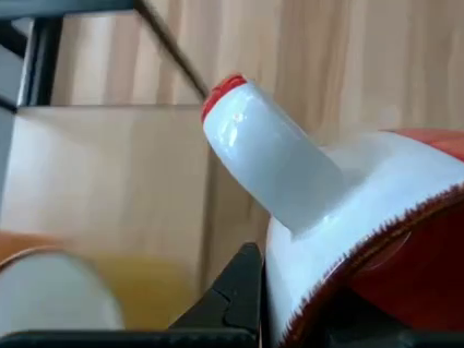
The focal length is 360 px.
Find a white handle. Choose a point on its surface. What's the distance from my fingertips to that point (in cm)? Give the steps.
Where the fingertips would meet: at (272, 261), depth ≈ 11.0 cm
White handle: at (289, 176), depth ≈ 6.7 cm
Forward = object depth - fingertip depth = 6.7 - 11.0 = -4.3 cm
Right of the fingertips ≈ -0.1 cm
Down from the fingertips ≈ -2.3 cm
Straight-line distance = √(forward² + right² + down²) = √((-4.3)² + (-0.1)² + (-2.3)²) = 4.9 cm
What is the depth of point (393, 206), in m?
0.061
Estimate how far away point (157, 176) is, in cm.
29.2
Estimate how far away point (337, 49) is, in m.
0.320
